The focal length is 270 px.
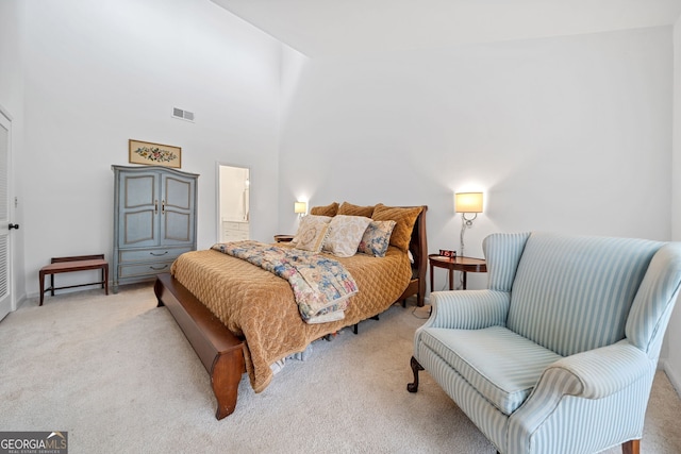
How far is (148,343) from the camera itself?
6.89 feet

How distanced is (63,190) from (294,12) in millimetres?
3515

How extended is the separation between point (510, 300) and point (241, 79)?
5348 mm

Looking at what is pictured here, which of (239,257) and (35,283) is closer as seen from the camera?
(239,257)

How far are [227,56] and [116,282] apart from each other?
400 cm

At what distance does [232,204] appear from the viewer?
6504 mm

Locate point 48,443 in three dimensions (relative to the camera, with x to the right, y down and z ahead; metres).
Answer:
(-1.34, 1.00, 1.23)

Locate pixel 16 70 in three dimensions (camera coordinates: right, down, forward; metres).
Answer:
(-3.40, -1.64, 2.81)

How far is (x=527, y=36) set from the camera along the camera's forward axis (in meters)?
2.39

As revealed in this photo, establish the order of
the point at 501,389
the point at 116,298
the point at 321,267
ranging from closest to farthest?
the point at 501,389 → the point at 321,267 → the point at 116,298

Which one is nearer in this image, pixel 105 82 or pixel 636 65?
pixel 636 65

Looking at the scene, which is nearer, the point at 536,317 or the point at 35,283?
the point at 536,317

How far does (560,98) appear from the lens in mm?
2373

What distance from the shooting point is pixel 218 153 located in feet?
15.3

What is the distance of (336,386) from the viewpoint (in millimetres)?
1644

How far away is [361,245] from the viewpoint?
288cm

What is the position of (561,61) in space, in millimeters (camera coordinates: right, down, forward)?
(1952, -1467, 2365)

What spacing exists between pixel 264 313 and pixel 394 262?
1.47 meters

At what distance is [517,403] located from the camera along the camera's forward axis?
96cm

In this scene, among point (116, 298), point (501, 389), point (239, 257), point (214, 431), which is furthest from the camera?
point (116, 298)

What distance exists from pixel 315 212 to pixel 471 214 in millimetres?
2129

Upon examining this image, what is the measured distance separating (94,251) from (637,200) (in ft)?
19.0

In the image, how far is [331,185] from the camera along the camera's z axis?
431cm
